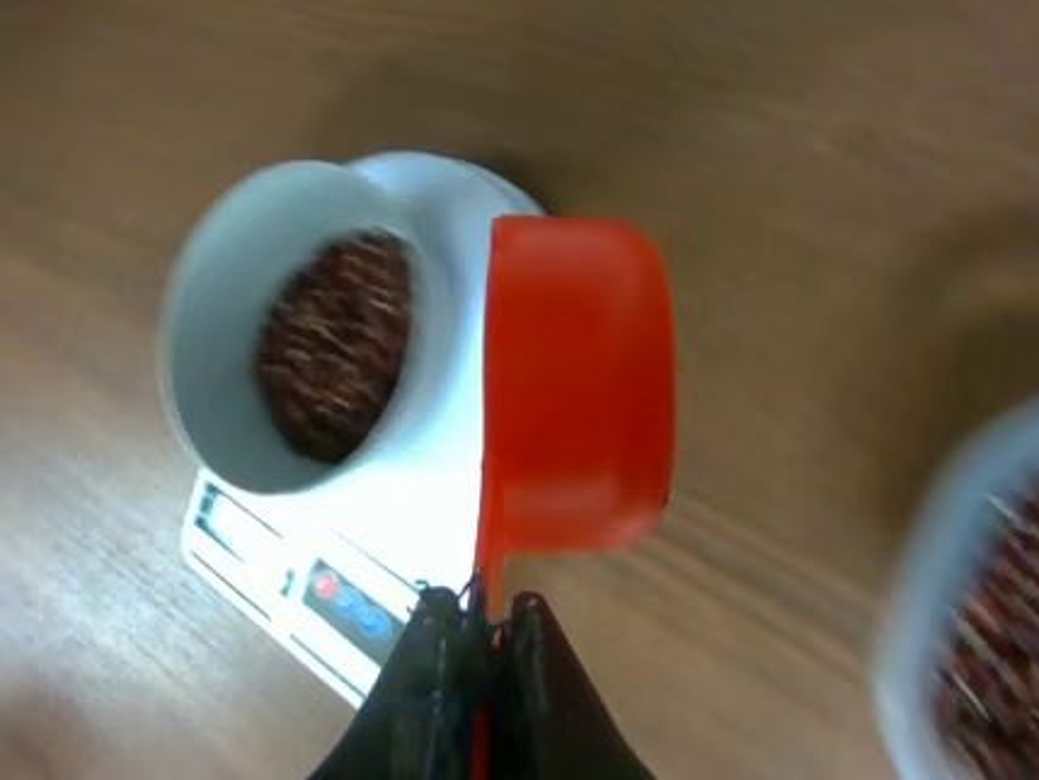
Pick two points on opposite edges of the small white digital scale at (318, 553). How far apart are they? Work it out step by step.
Physical size ≈ 21.6 cm
Opposite edges: (281, 642), (374, 157)
Size in the image = √((374 − 281)² + (642 − 157)²) = 494 px
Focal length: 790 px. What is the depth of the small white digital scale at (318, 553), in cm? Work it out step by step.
Depth = focal length × physical size ÷ size in the image = 790 × 21.6 ÷ 494 = 34.5 cm
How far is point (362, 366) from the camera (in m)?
0.301
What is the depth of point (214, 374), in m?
0.314
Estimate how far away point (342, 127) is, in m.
0.394
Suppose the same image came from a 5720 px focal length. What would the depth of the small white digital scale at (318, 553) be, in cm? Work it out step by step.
Depth = focal length × physical size ÷ size in the image = 5720 × 21.6 ÷ 494 = 250.1 cm
